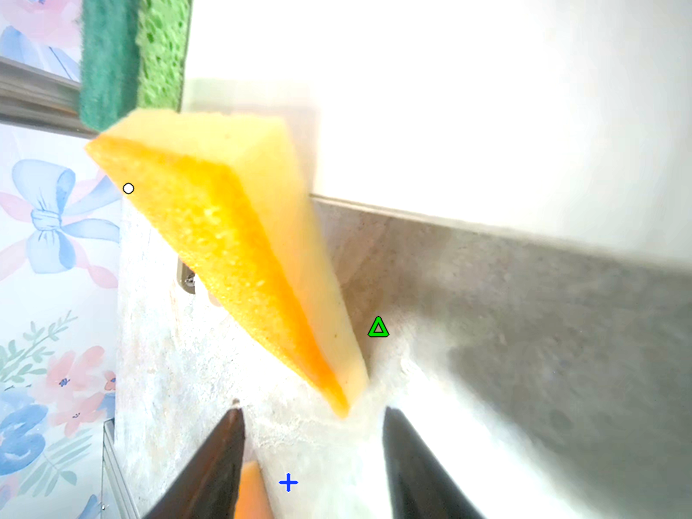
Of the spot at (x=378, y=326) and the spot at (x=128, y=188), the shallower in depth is the spot at (x=128, y=188).
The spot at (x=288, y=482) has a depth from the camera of 6.8 in.
